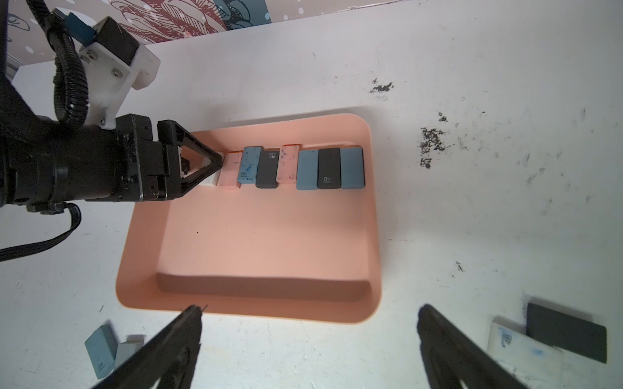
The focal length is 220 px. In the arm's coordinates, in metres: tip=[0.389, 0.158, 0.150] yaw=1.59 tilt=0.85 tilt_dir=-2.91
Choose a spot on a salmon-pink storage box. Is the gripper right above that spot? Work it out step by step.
Salmon-pink storage box: at (250, 250)
Spot straight below the gripper: (341, 297)
Gap right in the picture: about -0.103 m
Gap up in the picture: about 0.043 m
Picture right, in the arm's axes = (cos(yaw), sin(yaw)) = (cos(1.59), sin(1.59)) = (-0.019, 1.000)
Picture up, in the arm's axes = (-sin(yaw), cos(yaw)) = (-1.000, -0.019)
Move = gap right * picture right + gap up * picture up = -0.103 * (-0.019, 1.000) + 0.043 * (-1.000, -0.019) = (-0.041, -0.104) m
Target = tip + move = (0.389, 0.158) + (-0.041, -0.104) = (0.348, 0.054) m
Distance to move = sqrt((-0.041)^2 + (-0.104)^2) = 0.112 m
Lined up (within 0.02 m)? 0.112 >= 0.02, so no
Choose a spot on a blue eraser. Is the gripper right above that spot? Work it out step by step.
Blue eraser: at (247, 173)
Spot straight below the gripper: (341, 297)
Gap right in the picture: about -0.108 m
Gap up in the picture: about 0.127 m
Picture right, in the arm's axes = (cos(yaw), sin(yaw)) = (cos(1.59), sin(1.59)) = (-0.019, 1.000)
Picture up, in the arm's axes = (-sin(yaw), cos(yaw)) = (-1.000, -0.019)
Move = gap right * picture right + gap up * picture up = -0.108 * (-0.019, 1.000) + 0.127 * (-1.000, -0.019) = (-0.125, -0.110) m
Target = tip + move = (0.389, 0.158) + (-0.125, -0.110) = (0.264, 0.048) m
Distance to move = sqrt((-0.125)^2 + (-0.110)^2) = 0.167 m
Lined up (within 0.02 m)? 0.167 >= 0.02, so no
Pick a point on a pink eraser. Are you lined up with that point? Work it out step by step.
Pink eraser: at (288, 153)
Spot straight below the gripper: (341, 297)
Gap right in the picture: about -0.056 m
Gap up in the picture: about 0.149 m
Picture right, in the arm's axes = (cos(yaw), sin(yaw)) = (cos(1.59), sin(1.59)) = (-0.019, 1.000)
Picture up, in the arm's axes = (-sin(yaw), cos(yaw)) = (-1.000, -0.019)
Move = gap right * picture right + gap up * picture up = -0.056 * (-0.019, 1.000) + 0.149 * (-1.000, -0.019) = (-0.148, -0.059) m
Target = tip + move = (0.389, 0.158) + (-0.148, -0.059) = (0.241, 0.099) m
Distance to move = sqrt((-0.148)^2 + (-0.059)^2) = 0.159 m
Lined up (within 0.02 m)? 0.159 >= 0.02, so no
